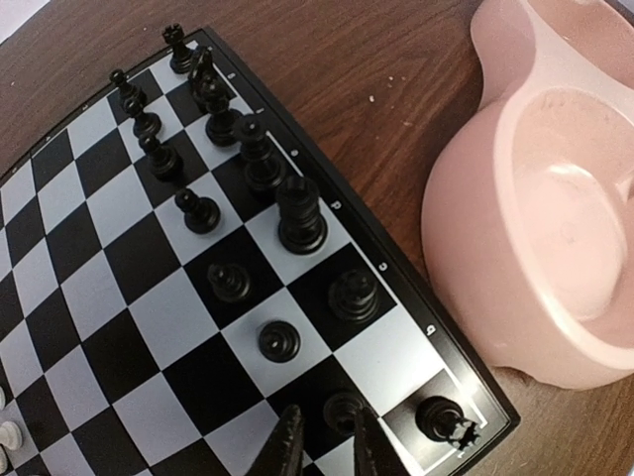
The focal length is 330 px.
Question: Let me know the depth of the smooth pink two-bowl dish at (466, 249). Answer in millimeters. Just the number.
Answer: 121

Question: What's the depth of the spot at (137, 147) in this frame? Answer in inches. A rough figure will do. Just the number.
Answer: 6

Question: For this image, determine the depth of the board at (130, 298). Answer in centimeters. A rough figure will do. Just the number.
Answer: 13

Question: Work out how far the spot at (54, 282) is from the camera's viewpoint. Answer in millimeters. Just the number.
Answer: 127

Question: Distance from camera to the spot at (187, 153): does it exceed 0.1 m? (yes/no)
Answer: Yes

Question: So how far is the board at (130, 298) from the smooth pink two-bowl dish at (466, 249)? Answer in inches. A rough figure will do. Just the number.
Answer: 6

